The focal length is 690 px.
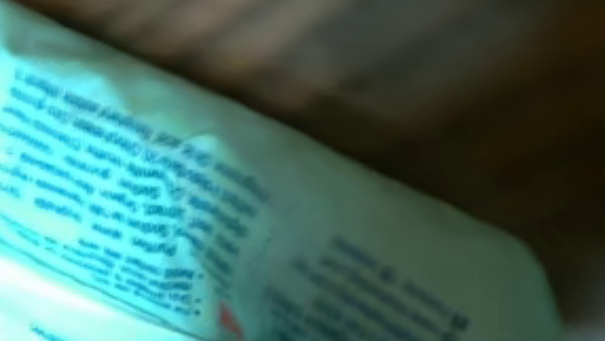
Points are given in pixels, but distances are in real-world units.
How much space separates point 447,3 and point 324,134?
2.6 cm

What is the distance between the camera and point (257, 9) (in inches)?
3.86

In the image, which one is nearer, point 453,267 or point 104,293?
point 453,267

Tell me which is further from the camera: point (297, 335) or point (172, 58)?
point (172, 58)

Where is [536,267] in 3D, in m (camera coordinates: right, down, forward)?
(0.032, 0.013, 0.093)

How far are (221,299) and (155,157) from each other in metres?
0.022

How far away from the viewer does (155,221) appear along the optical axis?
9.8 centimetres

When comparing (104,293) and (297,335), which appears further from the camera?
(104,293)

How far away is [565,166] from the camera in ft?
0.293

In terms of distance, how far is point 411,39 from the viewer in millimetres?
91

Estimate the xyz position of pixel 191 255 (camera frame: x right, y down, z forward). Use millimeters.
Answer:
(-15, 12, 97)

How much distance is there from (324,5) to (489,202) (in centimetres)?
3.6

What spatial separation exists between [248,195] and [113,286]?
2.9 centimetres

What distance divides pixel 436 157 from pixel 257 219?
2.6 cm

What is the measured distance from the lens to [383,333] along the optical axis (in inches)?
3.19

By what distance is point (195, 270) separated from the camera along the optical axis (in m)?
0.097

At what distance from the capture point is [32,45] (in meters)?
0.101

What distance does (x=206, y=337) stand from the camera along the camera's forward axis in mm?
99

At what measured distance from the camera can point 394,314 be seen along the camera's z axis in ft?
0.267

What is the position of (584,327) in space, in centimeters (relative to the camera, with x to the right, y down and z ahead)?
(4.0, 2.2, 9.5)
